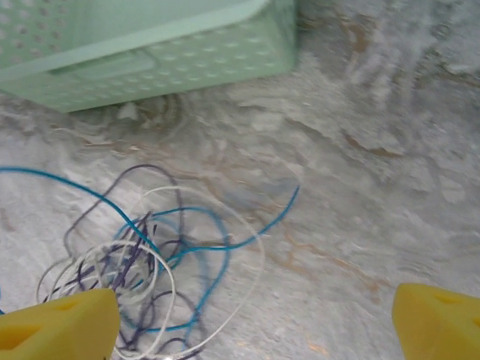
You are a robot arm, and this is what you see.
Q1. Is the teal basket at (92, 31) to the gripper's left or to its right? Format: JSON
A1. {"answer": "left"}

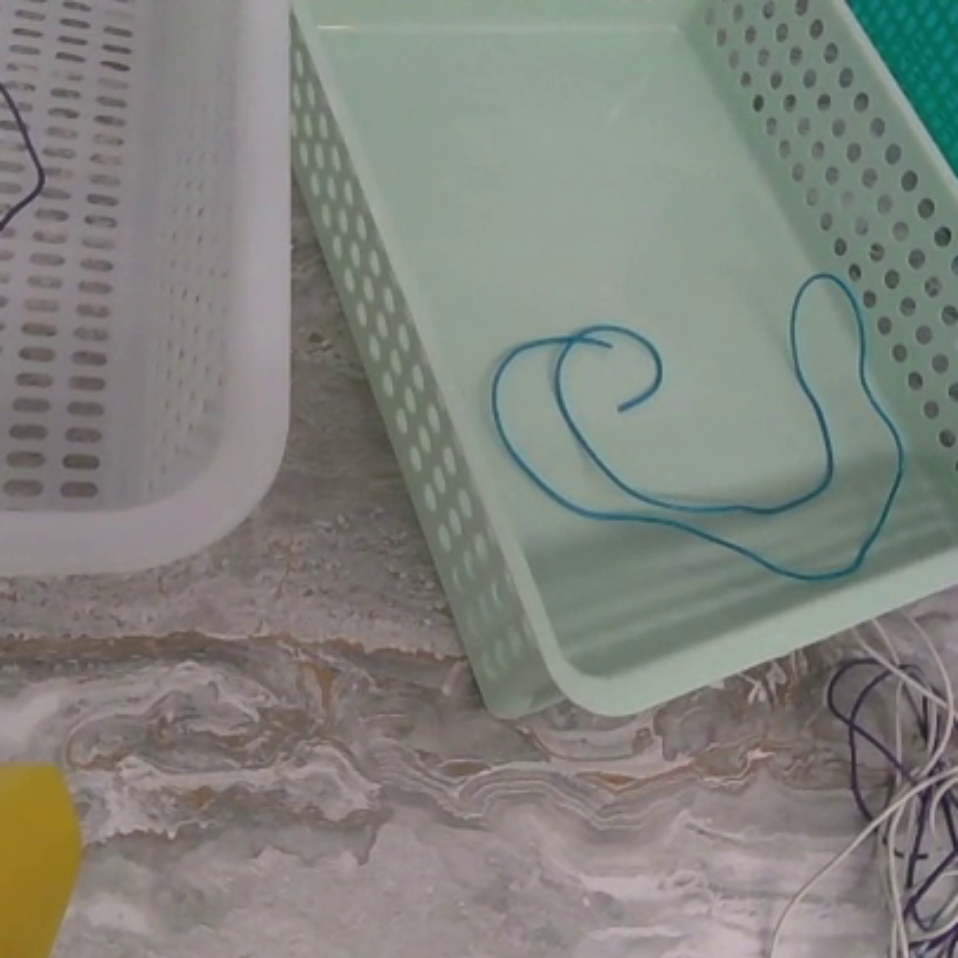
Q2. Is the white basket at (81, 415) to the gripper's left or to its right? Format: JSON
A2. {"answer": "left"}

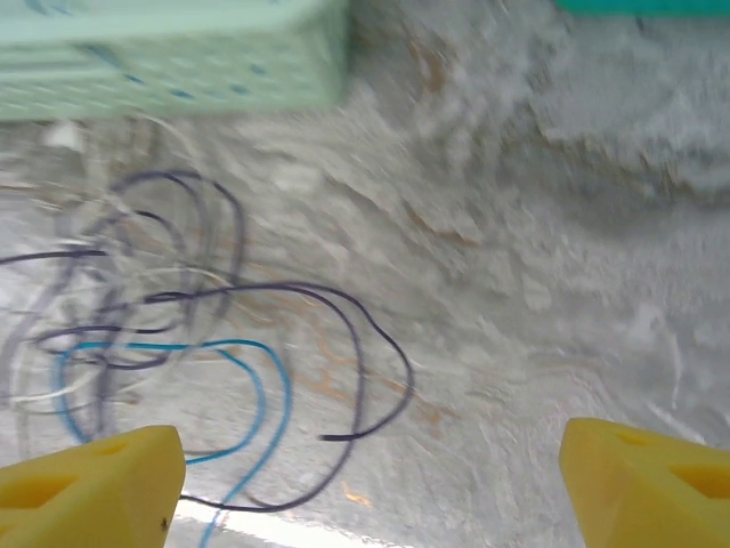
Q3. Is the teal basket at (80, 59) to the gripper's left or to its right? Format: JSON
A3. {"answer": "left"}

